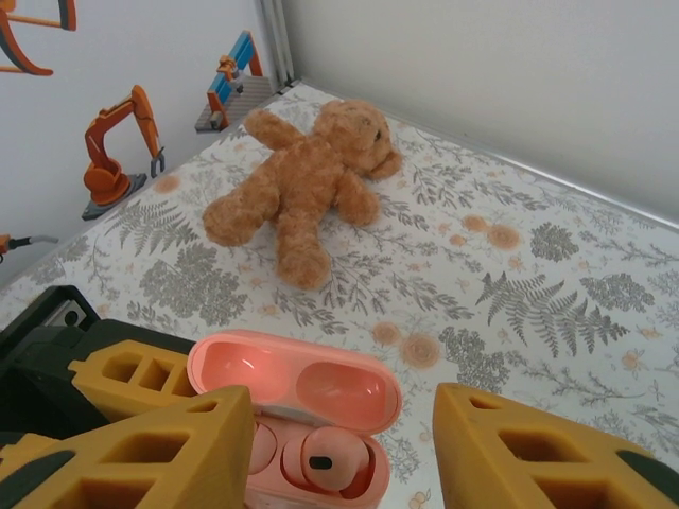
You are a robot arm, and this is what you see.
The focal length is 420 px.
Of the pink case at [308, 386] and the brown teddy bear at [312, 174], which one is farther from the camera?
A. the pink case
B. the brown teddy bear
=> B
I'd like to know the distance between the small salmon-pink earbud at [329, 460] and the brown teddy bear at [312, 174].
A. 31.7 inches
B. 96.8 inches
C. 55.4 inches
D. 18.1 inches
=> D
What is the length of the small salmon-pink earbud at [329, 460] at its widest or tallest, whichever is longer?
A. 0.2 inches
B. 0.5 inches
C. 0.9 inches
=> C
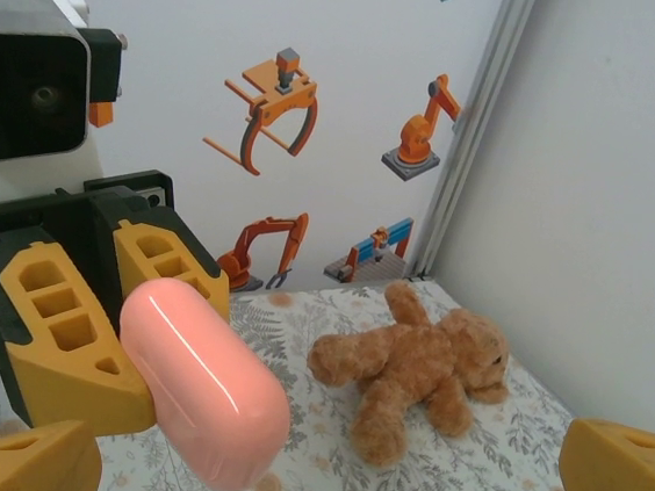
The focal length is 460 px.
Of the pink case at [222, 403] and the teddy at [448, 362], which one is farther from the camera?
A. the pink case
B. the teddy
=> B
I'd like to know the distance between the pink case at [222, 403] and the teddy at [448, 362].
A. 20.9 inches
B. 11.3 inches
C. 6.1 inches
=> A
What is the length of the pink case at [222, 403] at its widest or tallest, whichever is longer?
A. 3.4 inches
B. 1.1 inches
C. 2.3 inches
D. 1.6 inches
=> C
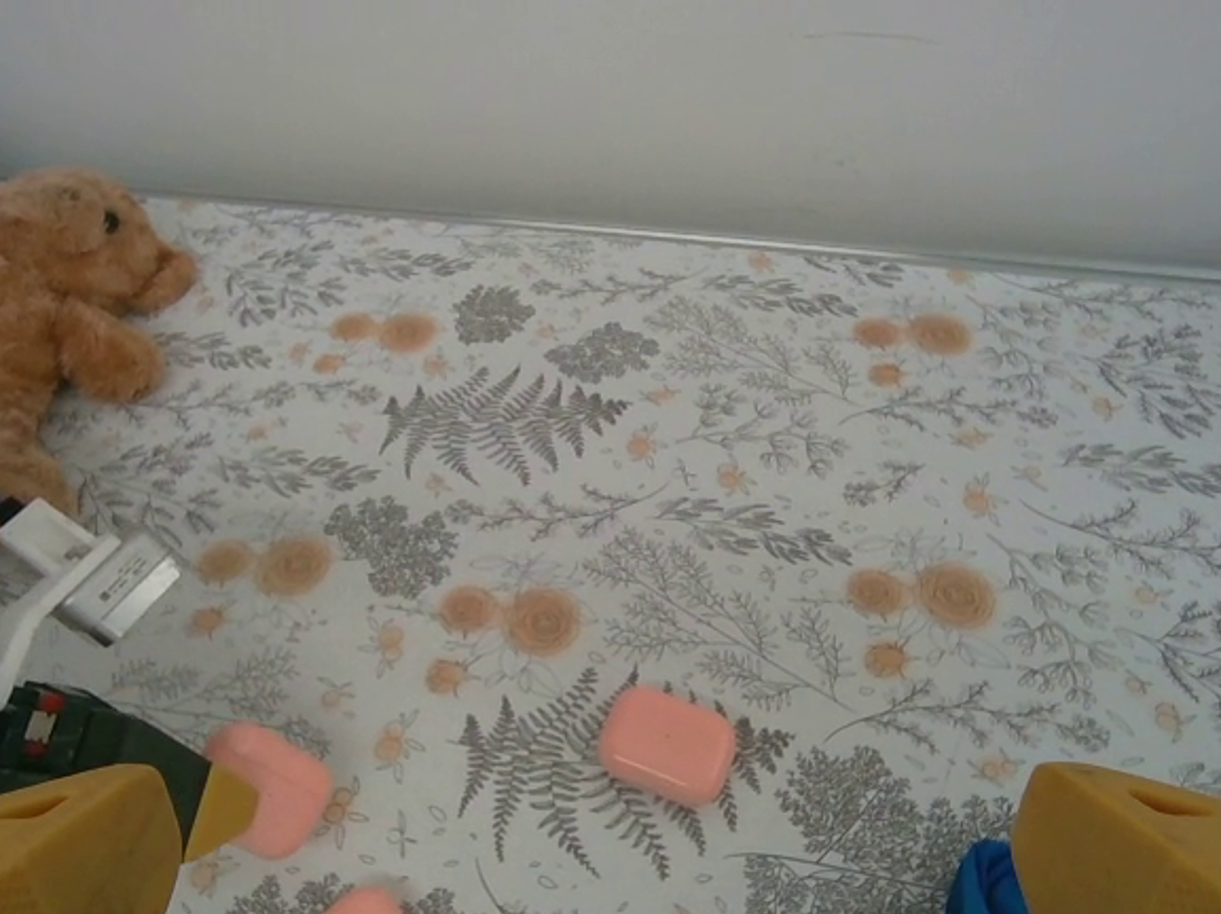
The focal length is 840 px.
Of the flowery cloth at [477, 477] and the salmon-pink charging case at [665, 745], which one is farther from the camera?
A. the flowery cloth
B. the salmon-pink charging case
=> A
I'd like to know the distance between the brown teddy bear at [64, 254] and the flowery cloth at [477, 477].
A. 22.8 inches
B. 12.6 inches
=> B
